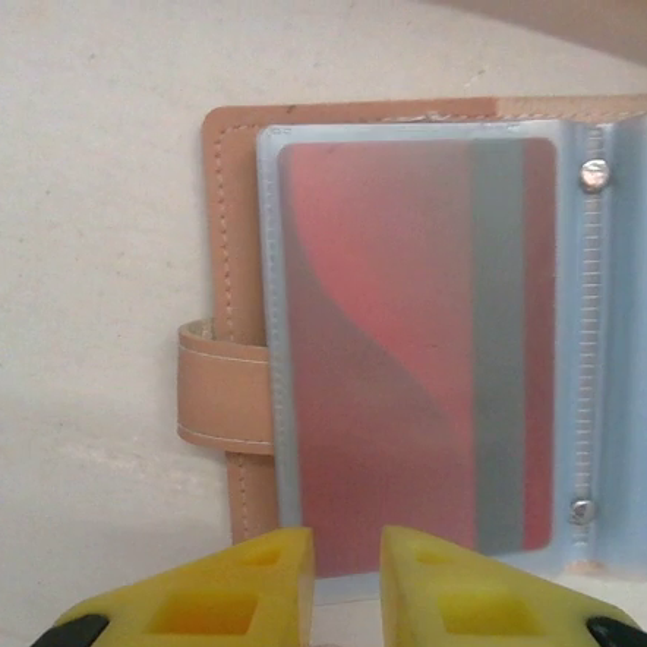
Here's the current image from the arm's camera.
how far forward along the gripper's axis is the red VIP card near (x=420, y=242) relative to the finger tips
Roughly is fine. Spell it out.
four centimetres

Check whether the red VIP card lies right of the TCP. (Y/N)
Y

